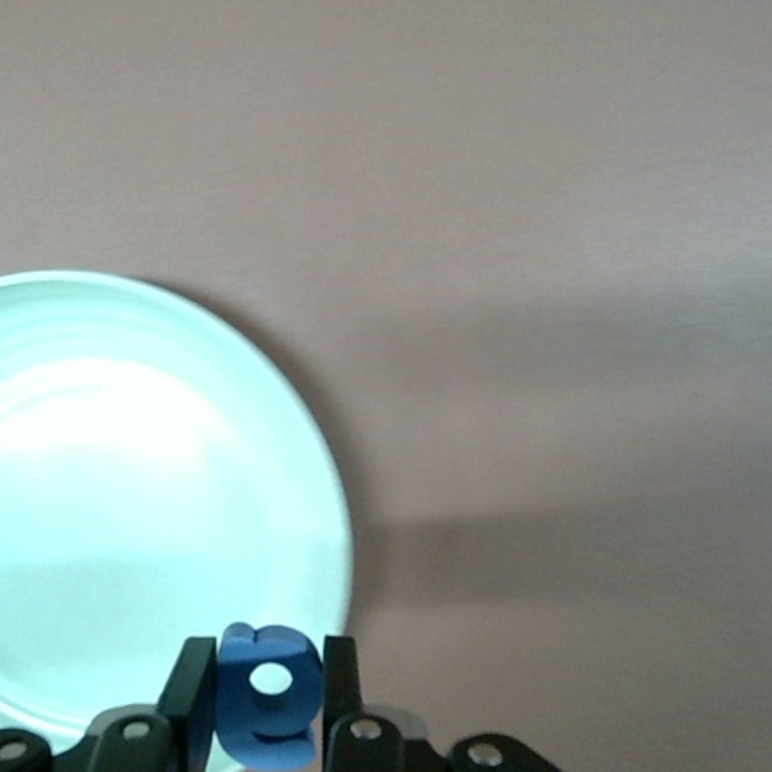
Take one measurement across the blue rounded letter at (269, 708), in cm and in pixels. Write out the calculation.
True span ≈ 3.1 cm
Opposite edges: (269, 626), (269, 769)
Span in the image = 769 - 626 = 143 px
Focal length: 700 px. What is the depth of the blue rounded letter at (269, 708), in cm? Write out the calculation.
Depth = focal length · true span / span in the image = 700 · 3.1 / 143 = 15.2 cm
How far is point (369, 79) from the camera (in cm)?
24.2
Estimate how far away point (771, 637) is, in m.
0.26
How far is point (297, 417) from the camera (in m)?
0.23
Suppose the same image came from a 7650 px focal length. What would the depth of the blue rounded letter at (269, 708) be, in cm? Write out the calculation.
Depth = focal length · true span / span in the image = 7650 · 3.1 / 143 = 165.8 cm
